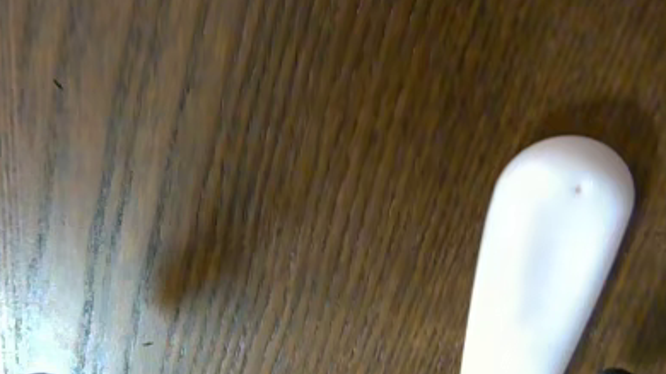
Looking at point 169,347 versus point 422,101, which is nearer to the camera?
point 422,101

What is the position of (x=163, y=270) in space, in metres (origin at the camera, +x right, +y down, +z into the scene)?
(-0.033, 0.016, 0.107)

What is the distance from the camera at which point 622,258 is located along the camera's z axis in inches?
3.91

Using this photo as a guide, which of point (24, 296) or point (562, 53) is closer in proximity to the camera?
point (562, 53)

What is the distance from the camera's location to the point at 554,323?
103 millimetres

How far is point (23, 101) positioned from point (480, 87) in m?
0.079

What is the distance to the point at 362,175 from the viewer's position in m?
0.098

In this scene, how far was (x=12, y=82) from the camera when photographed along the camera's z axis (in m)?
0.097

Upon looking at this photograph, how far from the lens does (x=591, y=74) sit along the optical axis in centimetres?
8.9

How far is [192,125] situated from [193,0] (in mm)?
21

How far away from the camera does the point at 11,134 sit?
0.330ft

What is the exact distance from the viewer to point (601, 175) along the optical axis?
92mm

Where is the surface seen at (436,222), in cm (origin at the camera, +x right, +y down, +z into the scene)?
(1.9, 0.6, 10.0)

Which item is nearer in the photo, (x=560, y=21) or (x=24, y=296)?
(x=560, y=21)

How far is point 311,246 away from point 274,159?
1.8 cm

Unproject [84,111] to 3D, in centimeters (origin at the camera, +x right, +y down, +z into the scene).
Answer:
(-4.4, -1.3, 9.8)

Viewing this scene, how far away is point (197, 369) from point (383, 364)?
3.9 centimetres

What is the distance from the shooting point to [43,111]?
9.9 cm

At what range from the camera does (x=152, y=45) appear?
0.306 feet

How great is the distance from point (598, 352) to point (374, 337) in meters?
0.043
